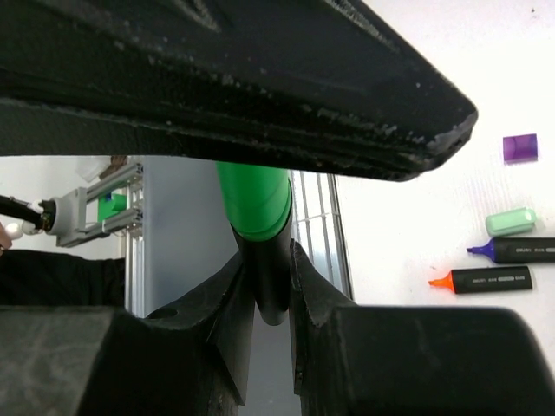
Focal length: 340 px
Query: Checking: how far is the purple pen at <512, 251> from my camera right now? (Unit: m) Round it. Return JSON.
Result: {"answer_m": 0.35}
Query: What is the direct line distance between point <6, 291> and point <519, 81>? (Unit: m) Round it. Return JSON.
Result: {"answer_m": 1.05}
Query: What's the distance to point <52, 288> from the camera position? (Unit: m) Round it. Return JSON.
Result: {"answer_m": 0.85}
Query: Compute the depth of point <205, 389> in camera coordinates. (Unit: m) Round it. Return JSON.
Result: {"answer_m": 0.06}
